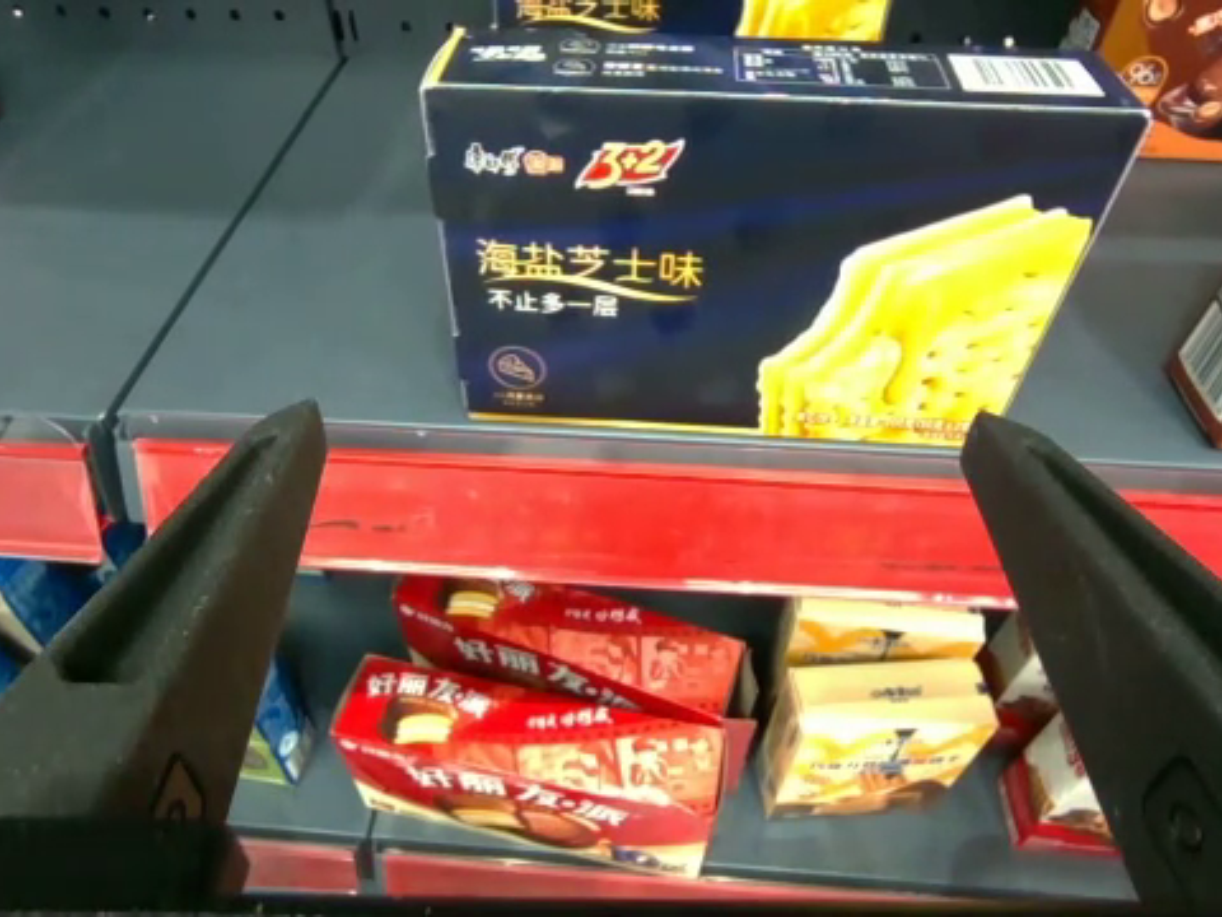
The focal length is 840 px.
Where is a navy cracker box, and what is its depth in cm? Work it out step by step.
Position in the image: (767, 225)
Edges: (443, 225), (1084, 251)
Apparent span = sqrt((1084 - 443)^2 + (251 - 225)^2) = 642 px
Actual span: about 15.2 cm
Distance from the camera = focal length * actual span / apparent span = 840 * 15.2 / 642 = 19.9 cm
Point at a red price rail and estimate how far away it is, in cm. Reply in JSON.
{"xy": [581, 505], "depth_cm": 24.6}
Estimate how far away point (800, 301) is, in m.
0.209
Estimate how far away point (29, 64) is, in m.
0.422
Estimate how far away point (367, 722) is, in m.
0.494
